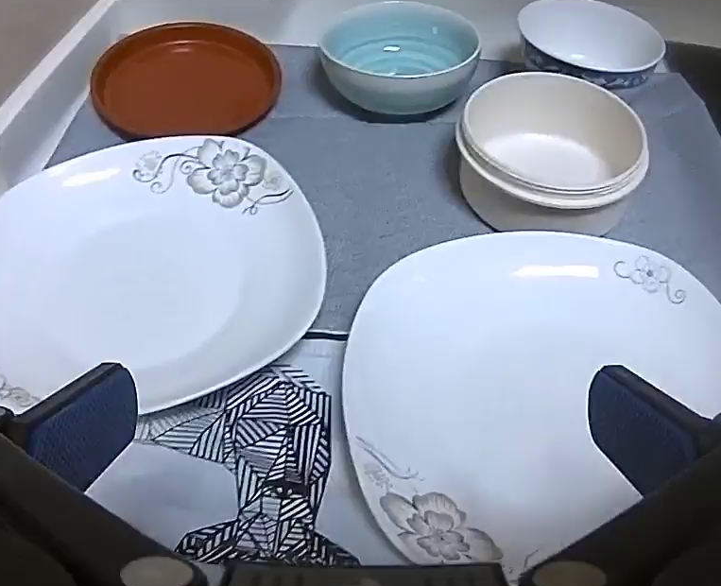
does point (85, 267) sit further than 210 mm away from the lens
Yes
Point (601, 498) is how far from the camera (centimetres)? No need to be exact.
Approximately 30 cm
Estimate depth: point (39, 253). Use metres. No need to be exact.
Approximately 0.39 m
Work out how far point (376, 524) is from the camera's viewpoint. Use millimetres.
Approximately 290 mm
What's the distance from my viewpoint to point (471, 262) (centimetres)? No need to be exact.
Approximately 37 cm
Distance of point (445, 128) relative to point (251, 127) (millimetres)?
Approximately 138 mm
